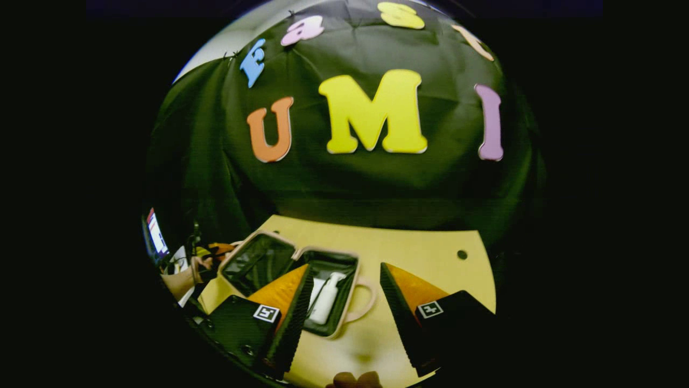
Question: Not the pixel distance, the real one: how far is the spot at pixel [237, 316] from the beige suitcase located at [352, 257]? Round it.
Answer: 48 centimeters.

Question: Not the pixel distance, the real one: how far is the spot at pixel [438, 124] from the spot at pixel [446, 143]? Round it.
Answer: 8 centimeters.

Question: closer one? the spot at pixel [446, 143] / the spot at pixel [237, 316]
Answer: The spot at pixel [237, 316].

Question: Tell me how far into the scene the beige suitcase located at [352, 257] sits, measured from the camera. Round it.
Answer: 52 centimeters.

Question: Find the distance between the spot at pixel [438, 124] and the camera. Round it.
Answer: 48 centimeters.

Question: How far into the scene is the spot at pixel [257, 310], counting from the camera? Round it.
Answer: 7 centimeters.

